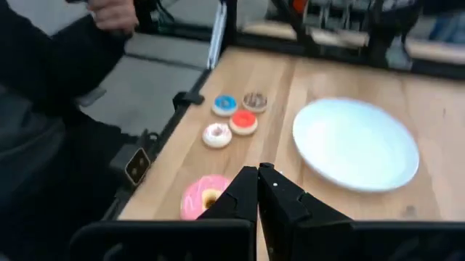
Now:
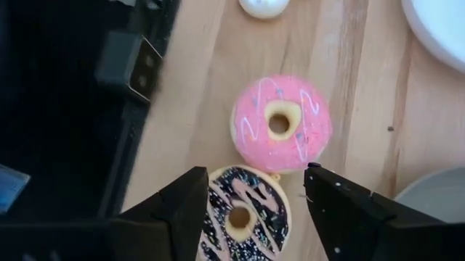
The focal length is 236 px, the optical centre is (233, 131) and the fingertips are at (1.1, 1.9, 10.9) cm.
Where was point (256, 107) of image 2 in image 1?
[197, 191]
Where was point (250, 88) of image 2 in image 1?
[196, 181]
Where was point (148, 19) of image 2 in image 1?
[148, 143]
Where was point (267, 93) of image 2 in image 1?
[204, 184]
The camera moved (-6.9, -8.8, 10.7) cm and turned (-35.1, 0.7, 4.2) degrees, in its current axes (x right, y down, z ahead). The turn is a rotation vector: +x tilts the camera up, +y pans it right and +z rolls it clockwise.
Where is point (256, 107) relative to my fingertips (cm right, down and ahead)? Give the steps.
Match in image 1: (197, 191)
Lens distortion: small
With the camera's turn undone = (197, 191) rotated by (35.1, -0.7, -4.2) degrees = (192, 44)
Parallax in x = 192 - 256 = -64 px
Pixels from centre = 192 - 233 = -41 px
Depth = (focal length × move right - pixels from centre × move ahead) / parallax = (236 × (-6.9) - (-41) × 10.7) / (-64) = (-1628.4 - (-438.7)) / (-64) = -1189.7 / (-64) = 18.6 cm
Right of the camera = (x - centre x) × depth / focal length = (256 - 233) × 18.6 / 236 = 1.8 cm
Down from the camera = (y - centre y) × depth / focal length = (107 - 131) × 18.6 / 236 = -1.9 cm
Offset = (right, down, depth) - fingertips = (1.8, -1.9, 18.6) - (1.1, 1.9, 10.9) = (0.7, -3.8, 7.7) cm
Would the fingertips close on that exact spot? no
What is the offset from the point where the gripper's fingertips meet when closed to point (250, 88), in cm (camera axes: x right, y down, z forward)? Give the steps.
Match in image 1: (196, 181)
Lens distortion: small
With the camera's turn undone = (196, 181) rotated by (35.1, -0.7, -4.2) degrees = (189, 33)
Parallax in x = 189 - 250 = -61 px
Pixels from centre = 189 - 233 = -44 px
Depth = (focal length × move right - pixels from centre × move ahead) / parallax = (236 × (-6.9) - (-44) × 10.7) / (-61) = (-1628.4 - (-470.8)) / (-61) = -1157.6 / (-61) = 19.0 cm
Right of the camera = (x - centre x) × depth / focal length = (250 - 233) × 19.0 / 236 = 1.4 cm
Down from the camera = (y - centre y) × depth / focal length = (88 - 131) × 19.0 / 236 = -3.5 cm
Offset = (right, down, depth) - fingertips = (1.4, -3.5, 19.0) - (1.1, 1.9, 10.9) = (0.3, -5.4, 8.1) cm
Would the fingertips close on that exact spot? no
